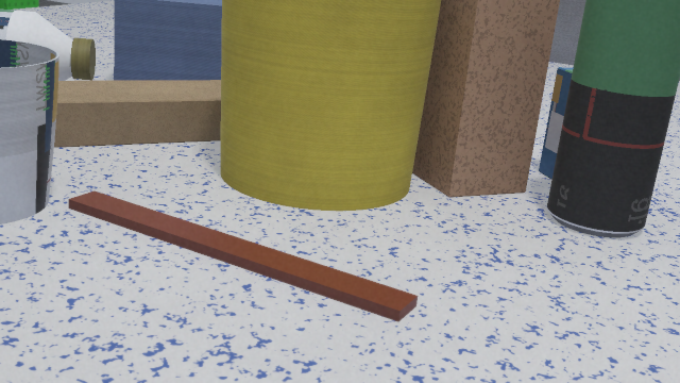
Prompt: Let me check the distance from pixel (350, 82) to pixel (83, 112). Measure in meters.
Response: 0.181

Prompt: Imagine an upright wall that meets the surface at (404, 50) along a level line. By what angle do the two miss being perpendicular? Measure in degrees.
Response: 88

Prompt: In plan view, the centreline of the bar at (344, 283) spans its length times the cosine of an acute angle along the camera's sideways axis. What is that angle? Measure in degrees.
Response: 30

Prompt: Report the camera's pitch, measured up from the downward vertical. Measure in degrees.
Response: 71

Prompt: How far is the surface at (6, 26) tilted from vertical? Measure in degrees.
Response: 49

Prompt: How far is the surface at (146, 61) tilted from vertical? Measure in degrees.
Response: 0

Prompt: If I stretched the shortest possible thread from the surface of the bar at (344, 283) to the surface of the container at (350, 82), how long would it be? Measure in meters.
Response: 0.059

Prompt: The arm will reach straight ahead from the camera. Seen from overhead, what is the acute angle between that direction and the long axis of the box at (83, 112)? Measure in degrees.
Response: 61

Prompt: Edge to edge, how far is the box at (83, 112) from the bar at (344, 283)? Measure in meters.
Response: 0.094

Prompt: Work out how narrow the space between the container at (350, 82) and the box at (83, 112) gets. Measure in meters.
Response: 0.025

